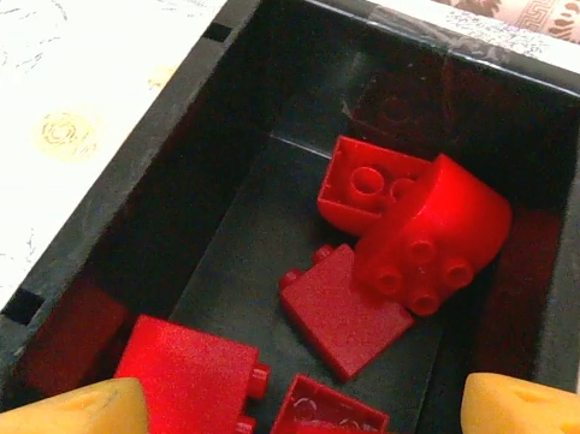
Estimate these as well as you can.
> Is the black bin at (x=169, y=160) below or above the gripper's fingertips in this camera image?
above
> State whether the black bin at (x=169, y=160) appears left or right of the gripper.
left
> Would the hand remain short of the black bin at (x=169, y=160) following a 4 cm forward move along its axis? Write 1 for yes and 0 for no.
1
